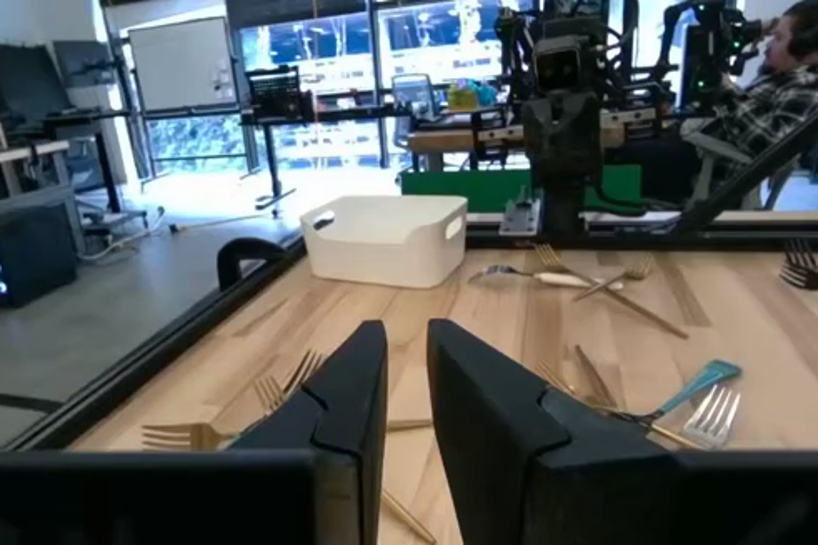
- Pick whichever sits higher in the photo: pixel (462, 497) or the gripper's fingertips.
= The gripper's fingertips
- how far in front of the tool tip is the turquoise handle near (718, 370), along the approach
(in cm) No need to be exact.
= 27
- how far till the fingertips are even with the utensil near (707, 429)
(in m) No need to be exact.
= 0.21
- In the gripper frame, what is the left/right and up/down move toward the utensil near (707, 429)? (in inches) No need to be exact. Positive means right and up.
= +9, -7
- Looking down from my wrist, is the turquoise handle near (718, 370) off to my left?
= No
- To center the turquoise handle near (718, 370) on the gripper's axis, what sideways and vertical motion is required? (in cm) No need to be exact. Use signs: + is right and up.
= +28, -18
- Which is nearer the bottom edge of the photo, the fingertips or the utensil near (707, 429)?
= The utensil near (707, 429)
